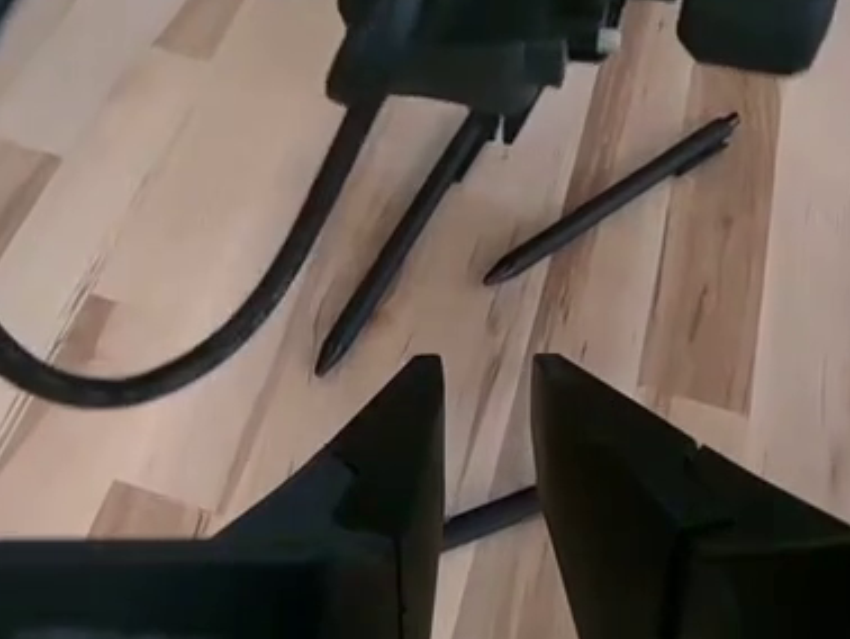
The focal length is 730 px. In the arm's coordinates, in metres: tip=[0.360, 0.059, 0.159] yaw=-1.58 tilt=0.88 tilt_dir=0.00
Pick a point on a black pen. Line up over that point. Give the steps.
Black pen: at (707, 140)
Spot straight below the gripper: (464, 548)
Error right in the image ≈ 0.110 m
Error up in the image ≈ 0.168 m
Image right, in the arm's axes = (cos(yaw), sin(yaw)) = (cos(-1.58), sin(-1.58)) = (-0.009, -1.000)
Image up, in the arm's axes = (-sin(yaw), cos(yaw)) = (1.000, -0.009)
Move = error right × image right + error up × image up = 0.110 × (-0.009, -1.000) + 0.168 × (1.000, -0.009) = (0.167, -0.112) m
Goal = tip + move = (0.360, 0.059) + (0.167, -0.112) = (0.527, -0.053) m
Distance to move = √(0.167² + (-0.112)²) = 0.201 m
Lined up already (within 0.02 m)? 0.201 ≥ 0.02, so no
